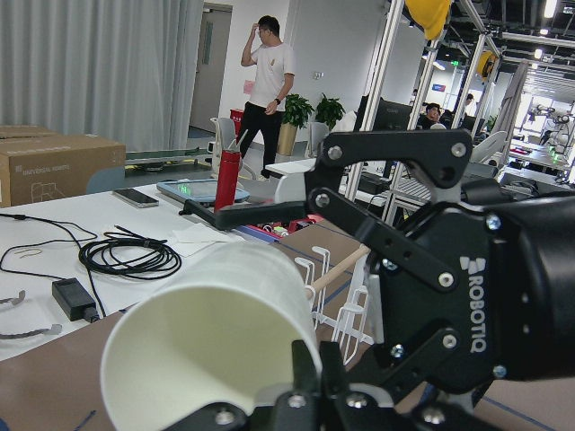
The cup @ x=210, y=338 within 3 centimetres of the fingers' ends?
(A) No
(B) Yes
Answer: A
